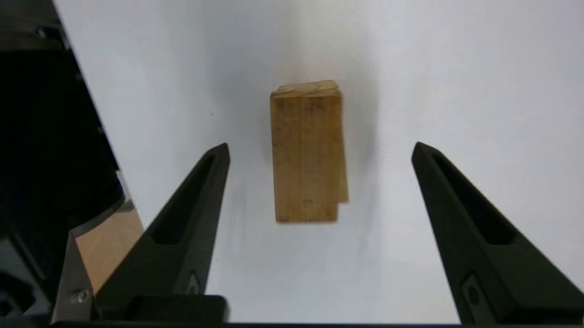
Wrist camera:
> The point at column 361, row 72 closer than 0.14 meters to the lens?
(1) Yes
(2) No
2
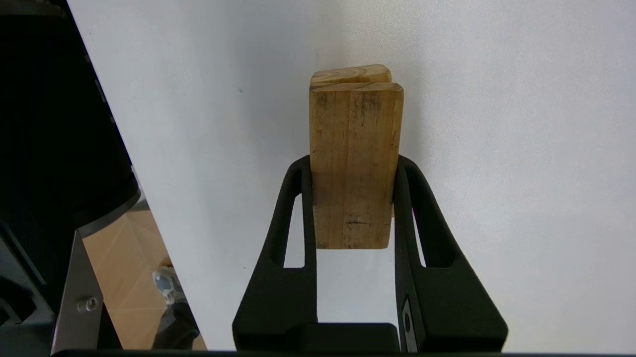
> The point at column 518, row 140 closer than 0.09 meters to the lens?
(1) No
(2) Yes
1
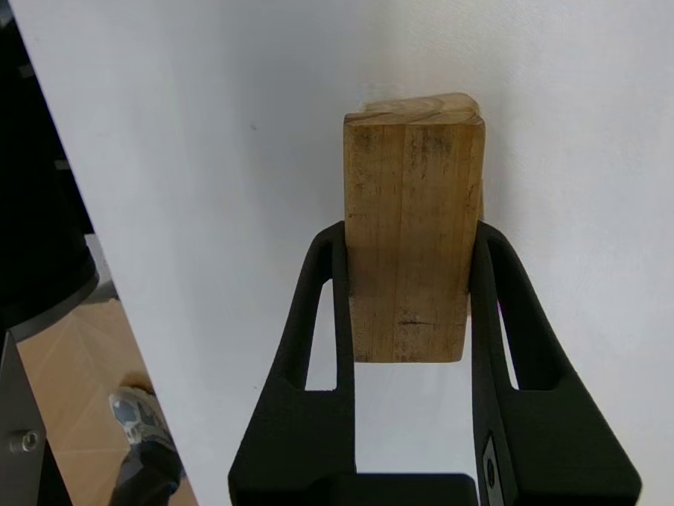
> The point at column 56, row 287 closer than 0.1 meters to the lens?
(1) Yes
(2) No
2
